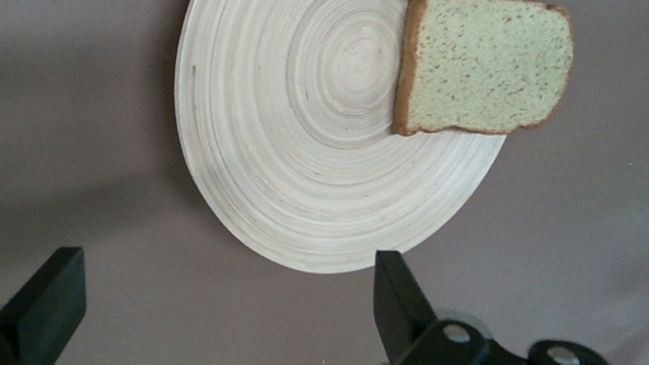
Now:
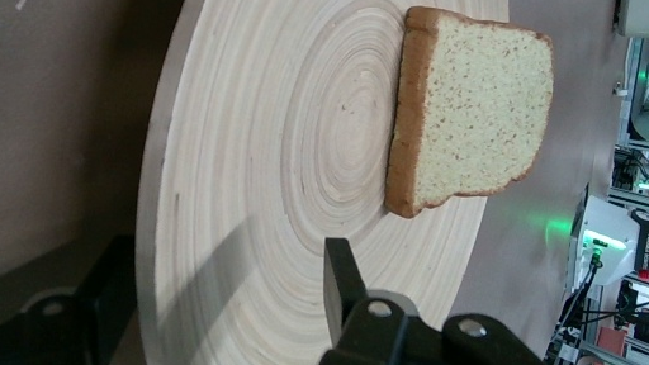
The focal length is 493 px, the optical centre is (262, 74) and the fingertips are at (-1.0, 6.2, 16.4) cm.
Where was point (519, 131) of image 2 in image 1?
[527, 86]
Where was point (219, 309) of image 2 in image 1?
[235, 155]
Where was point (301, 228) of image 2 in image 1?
[305, 121]
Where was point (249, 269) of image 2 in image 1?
[258, 134]
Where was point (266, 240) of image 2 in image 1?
[274, 120]
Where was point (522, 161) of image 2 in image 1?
[533, 112]
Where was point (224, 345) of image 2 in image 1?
[243, 179]
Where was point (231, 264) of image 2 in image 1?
[243, 127]
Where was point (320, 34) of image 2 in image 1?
out of view
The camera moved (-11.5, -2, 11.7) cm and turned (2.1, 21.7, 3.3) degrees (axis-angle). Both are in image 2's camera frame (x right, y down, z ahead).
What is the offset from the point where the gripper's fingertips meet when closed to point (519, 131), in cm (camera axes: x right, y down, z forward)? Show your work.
Same point in image 1: (527, 86)
Lens distortion: small
Without the rotation = (527, 86) rotated by (-2.1, -21.7, -3.3) degrees = (320, 93)
Parallax in x = 320 − 519 = -199 px
Pixels from centre = 320 − 262 = 58 px
Depth = (focal length × move right − pixels from centre × move ahead) ÷ parallax = (493 × (-11.5) − 58 × 11.7) ÷ (-199) = (-5669.5 − 678.6) ÷ (-199) = -6348.1 ÷ (-199) = 31.9 cm
Right of the camera ≈ 16.8 cm
Down from the camera ≈ 3.7 cm
Offset = (right, down, depth) − fingertips = (16.8, 3.7, 31.9) − (-1.0, 6.2, 16.4) = (17.8, -2.5, 15.5) cm
If I closed now, would that point be between the fingertips? no
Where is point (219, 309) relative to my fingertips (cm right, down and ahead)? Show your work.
Same point in image 1: (235, 155)
Lens distortion: small
Without the rotation = (235, 155) rotated by (-2.1, -21.7, -3.3) degrees = (39, 190)
Parallax in x = 39 − 219 = -180 px
Pixels from centre = 39 − 262 = -223 px
Depth = (focal length × move right − pixels from centre × move ahead) ÷ parallax = (493 × (-11.5) − (-223) × 11.7) ÷ (-180) = (-5669.5 − (-2609.1)) ÷ (-180) = -3060.4 ÷ (-180) = 17.0 cm
Right of the camera = (x − centre x) × depth ÷ focal length = (219 − 262) × 17.0 ÷ 493 = -1.5 cm
Down from the camera = (y − centre y) × depth ÷ focal length = (309 − 74) × 17.0 ÷ 493 = 8.1 cm
Offset = (right, down, depth) − fingertips = (-1.5, 8.1, 17.0) − (-1.0, 6.2, 16.4) = (-0.5, 1.9, 0.6) cm
If I closed now, would that point be between the fingertips? no
